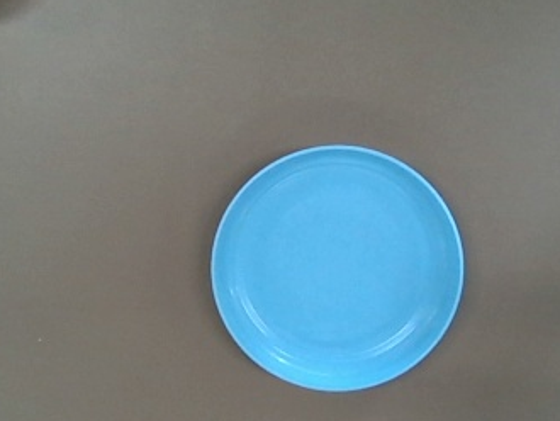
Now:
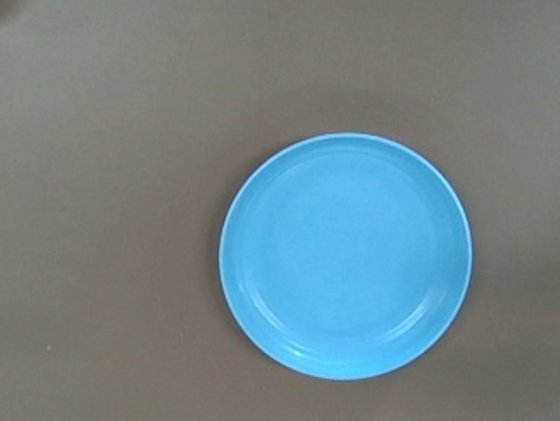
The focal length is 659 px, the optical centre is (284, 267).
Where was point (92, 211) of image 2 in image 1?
[90, 208]
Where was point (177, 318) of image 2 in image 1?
[167, 319]
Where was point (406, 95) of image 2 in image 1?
[407, 112]
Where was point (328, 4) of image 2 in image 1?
[334, 16]
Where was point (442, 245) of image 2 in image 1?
[434, 263]
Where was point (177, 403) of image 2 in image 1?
[162, 403]
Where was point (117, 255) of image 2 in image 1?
[112, 253]
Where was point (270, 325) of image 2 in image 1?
[259, 332]
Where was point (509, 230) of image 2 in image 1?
[504, 251]
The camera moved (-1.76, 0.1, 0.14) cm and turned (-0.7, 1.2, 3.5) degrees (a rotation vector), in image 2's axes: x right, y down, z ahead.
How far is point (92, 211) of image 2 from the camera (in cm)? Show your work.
Same point in image 1: (90, 208)
Lens distortion: small
Without the rotation = (90, 208) rotated by (0.7, -1.2, -3.5) degrees = (71, 212)
Disparity in x = 71 − 92 = -21 px
Pixels from centre = 71 − 284 = -213 px
Depth = (focal length × move right − pixels from centre × move ahead) / disparity = (659 × (-1.76) − (-213) × 0.14) / (-21) = (-1159.84 − (-29.82)) / (-21) = -1130.02 / (-21) = 53.8 cm
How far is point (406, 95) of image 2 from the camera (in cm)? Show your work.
Same point in image 1: (407, 112)
Lens distortion: small
Without the rotation = (407, 112) rotated by (0.7, -1.2, -3.5) degrees = (383, 97)
Disparity in x = 383 − 406 = -23 px
Pixels from centre = 383 − 284 = 99 px
Depth = (focal length × move right − pixels from centre × move ahead) / disparity = (659 × (-1.76) − 99 × 0.14) / (-23) = (-1159.84 − 13.86) / (-23) = -1173.7 / (-23) = 51.0 cm
